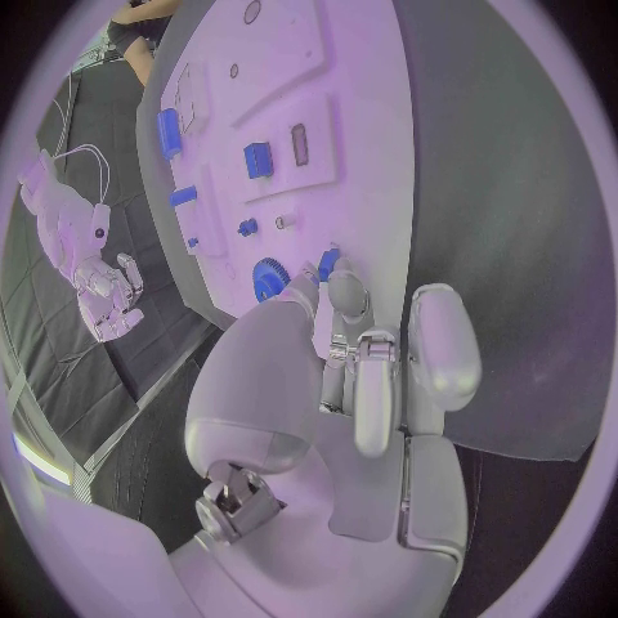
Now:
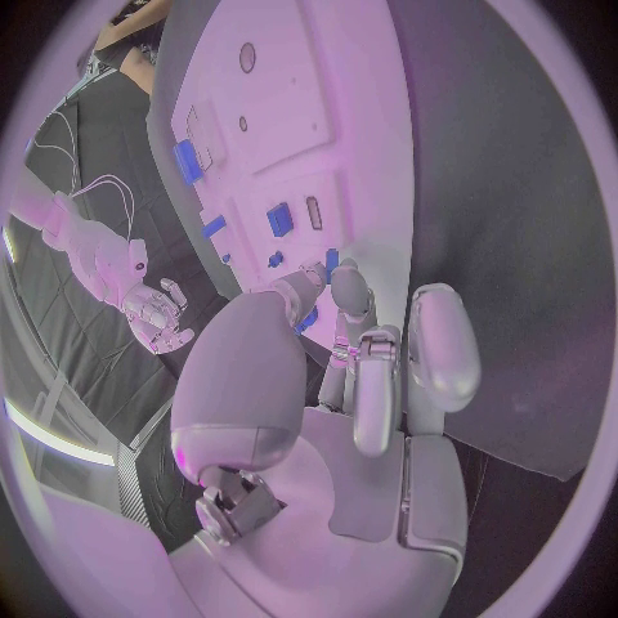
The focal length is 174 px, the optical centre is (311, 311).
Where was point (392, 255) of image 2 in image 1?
[390, 184]
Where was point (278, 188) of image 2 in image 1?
[261, 129]
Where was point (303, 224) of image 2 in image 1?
[285, 164]
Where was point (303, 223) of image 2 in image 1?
[285, 162]
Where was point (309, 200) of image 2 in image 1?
[295, 129]
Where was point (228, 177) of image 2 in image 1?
[207, 140]
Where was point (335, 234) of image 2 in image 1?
[323, 170]
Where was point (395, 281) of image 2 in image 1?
[395, 219]
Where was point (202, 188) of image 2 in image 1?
[178, 163]
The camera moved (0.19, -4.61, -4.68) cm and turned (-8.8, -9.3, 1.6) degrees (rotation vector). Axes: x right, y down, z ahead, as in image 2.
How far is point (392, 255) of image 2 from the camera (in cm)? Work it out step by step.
Same point in image 1: (390, 184)
Lens distortion: too large to triangulate
Depth ≈ 12.0 cm
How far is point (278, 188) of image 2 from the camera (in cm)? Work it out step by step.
Same point in image 1: (261, 129)
Lens distortion: too large to triangulate
Depth ≈ 14.5 cm
